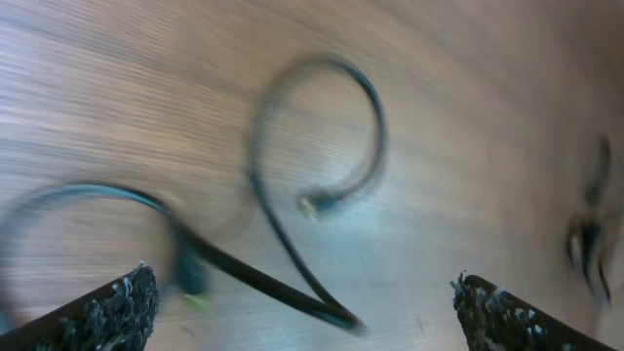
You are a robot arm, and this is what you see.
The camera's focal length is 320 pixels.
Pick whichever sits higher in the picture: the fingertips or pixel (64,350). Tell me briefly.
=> The fingertips are higher in the picture.
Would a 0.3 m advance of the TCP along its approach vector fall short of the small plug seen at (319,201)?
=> No.
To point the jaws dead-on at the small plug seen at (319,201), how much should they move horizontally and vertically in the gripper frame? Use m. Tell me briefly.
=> The gripper should go 0.005 m right and 0.052 m down.
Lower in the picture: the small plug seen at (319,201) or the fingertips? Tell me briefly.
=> In the picture, the fingertips appear lower than the small plug seen at (319,201).
